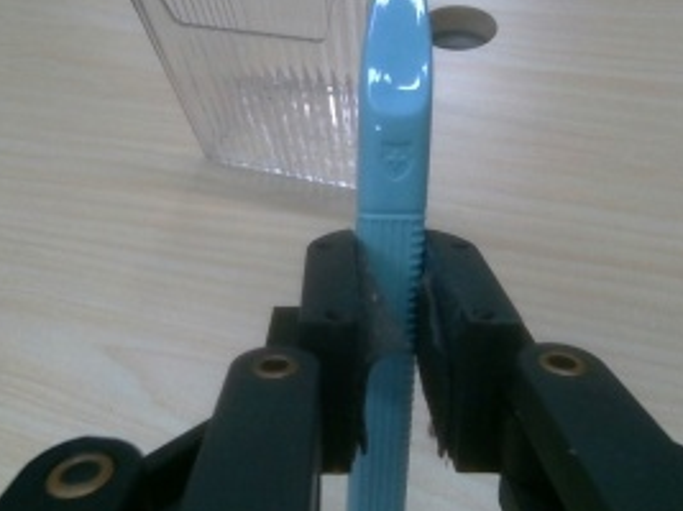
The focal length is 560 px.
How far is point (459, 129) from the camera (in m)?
0.300
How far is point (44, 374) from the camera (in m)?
0.235
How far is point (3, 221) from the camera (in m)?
0.289
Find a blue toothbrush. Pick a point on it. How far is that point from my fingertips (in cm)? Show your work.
Where the fingertips would meet: at (380, 272), depth ≈ 11.2 cm
Blue toothbrush: at (395, 70), depth ≈ 8.7 cm
Forward = object depth - fingertip depth = 8.7 - 11.2 = -2.5 cm
Right of the fingertips ≈ 0.0 cm
Down from the fingertips ≈ -3.3 cm
Distance = sqrt(forward^2 + right^2 + down^2) = sqrt((-2.5)^2 + 0.0^2 + (-3.3)^2) = 4.1 cm
